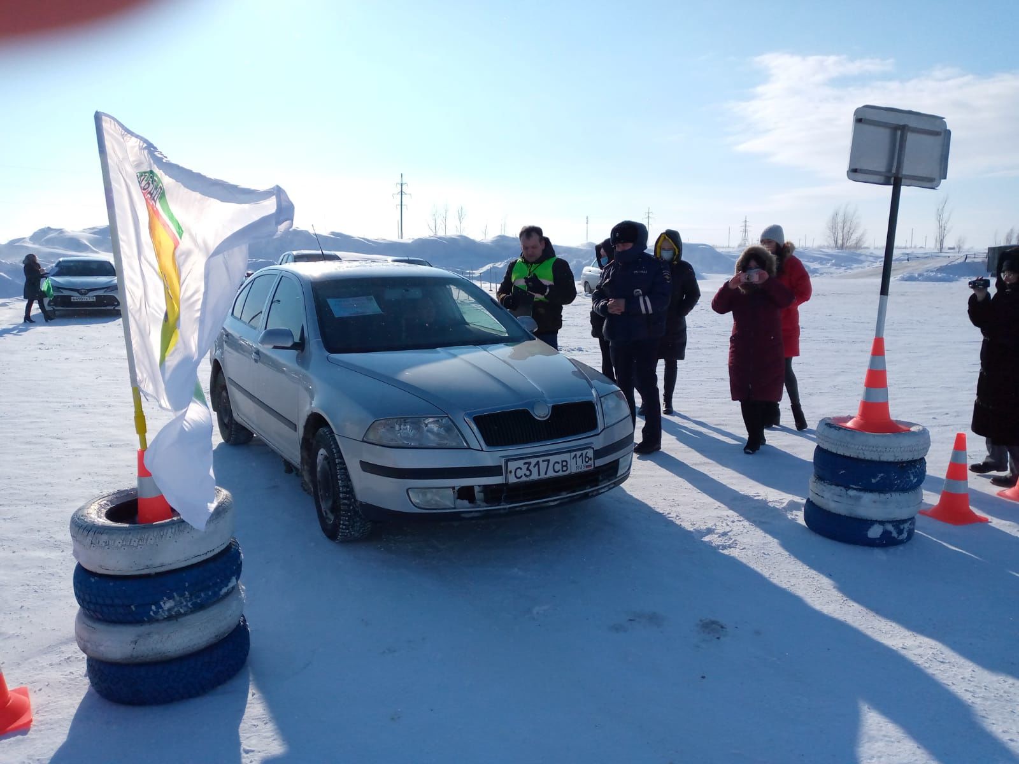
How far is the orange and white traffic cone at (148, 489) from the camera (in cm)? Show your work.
Edge pixels: (145, 448), (146, 523)
Actual size ≈ 28.8 cm
Size in the image = √((146 − 145)² + (523 − 448)²) = 75 px
Focal length ≈ 700 px
Depth = focal length × actual size ÷ size in the image = 700 × 28.8 ÷ 75 = 268.8 cm
